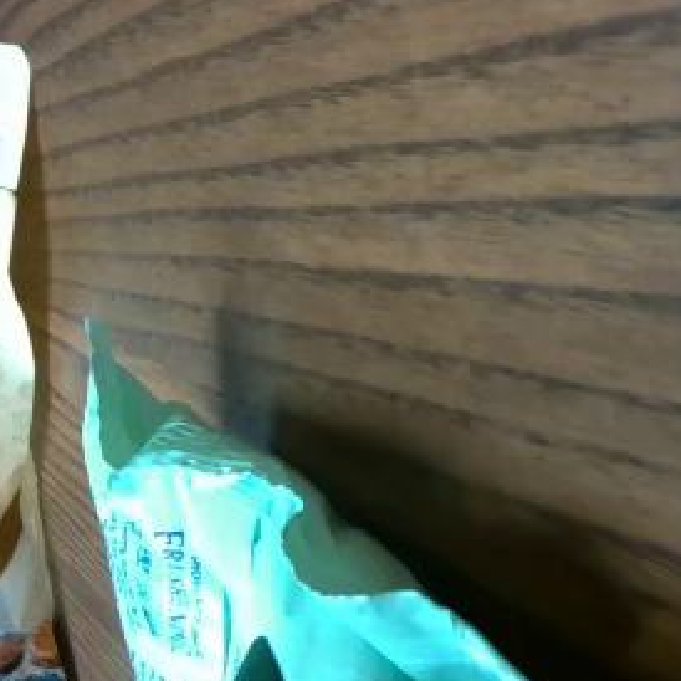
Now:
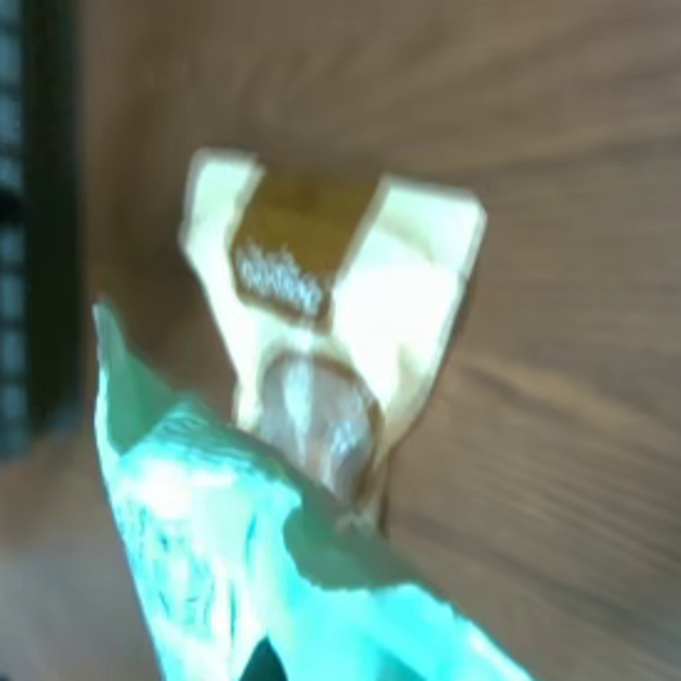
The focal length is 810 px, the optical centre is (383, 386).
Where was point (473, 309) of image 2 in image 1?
[51, 241]
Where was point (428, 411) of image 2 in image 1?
[40, 426]
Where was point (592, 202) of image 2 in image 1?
[123, 8]
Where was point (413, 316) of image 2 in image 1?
out of view
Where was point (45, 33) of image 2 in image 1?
out of view
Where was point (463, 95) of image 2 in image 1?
out of view
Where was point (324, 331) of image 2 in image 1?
out of view
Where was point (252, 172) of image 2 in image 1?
out of view
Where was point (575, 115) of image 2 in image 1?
out of view
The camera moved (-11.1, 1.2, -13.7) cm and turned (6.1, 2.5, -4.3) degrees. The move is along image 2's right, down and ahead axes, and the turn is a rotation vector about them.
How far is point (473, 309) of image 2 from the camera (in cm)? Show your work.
Same point in image 1: (51, 241)
Lens distortion: small
Without the rotation = (51, 241) rotated by (-6.1, -2.5, 4.3) degrees = (23, 301)
Disparity in x = 23 - 473 = -450 px
Pixels from centre = 23 - 383 = -360 px
Depth = (focal length × move right - pixels from centre × move ahead) / disparity = (810 × (-11.1) - (-360) × (-13.7)) / (-450) = (-8991 - 4932) / (-450) = -13923 / (-450) = 30.9 cm
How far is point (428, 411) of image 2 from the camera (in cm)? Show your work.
Same point in image 1: (40, 426)
Lens distortion: small
Without the rotation = (40, 426) rotated by (-6.1, -2.5, 4.3) degrees = (-11, 487)
Disparity in x = -11 - 428 = -439 px
Pixels from centre = -11 - 383 = -394 px
Depth = (focal length × move right - pixels from centre × move ahead) / disparity = (810 × (-11.1) - (-394) × (-13.7)) / (-439) = (-8991 - 5397.8) / (-439) = -14388.8 / (-439) = 32.8 cm
